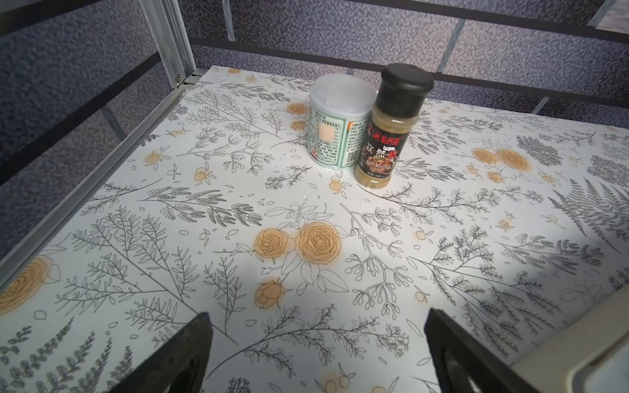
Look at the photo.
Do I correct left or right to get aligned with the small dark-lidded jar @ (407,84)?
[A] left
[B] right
[B]
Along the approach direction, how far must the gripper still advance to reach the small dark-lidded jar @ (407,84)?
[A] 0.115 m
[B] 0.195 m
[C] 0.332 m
[A]
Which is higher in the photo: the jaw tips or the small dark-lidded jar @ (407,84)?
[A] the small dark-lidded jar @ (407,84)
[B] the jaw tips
[A]
